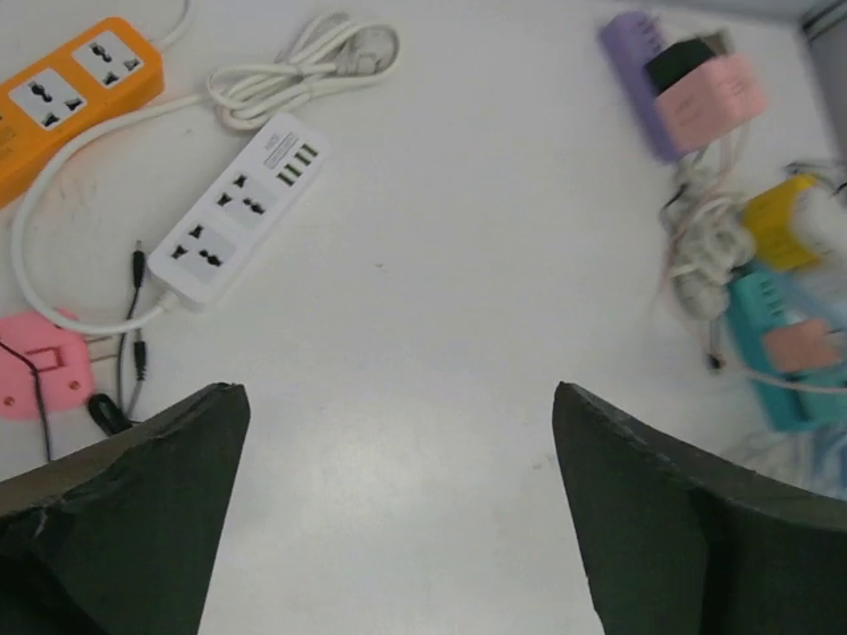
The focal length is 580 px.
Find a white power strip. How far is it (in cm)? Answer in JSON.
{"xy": [205, 250], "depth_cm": 39.1}
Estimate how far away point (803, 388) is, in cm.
51.9
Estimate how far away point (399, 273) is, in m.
0.468
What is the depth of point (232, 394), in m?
0.142
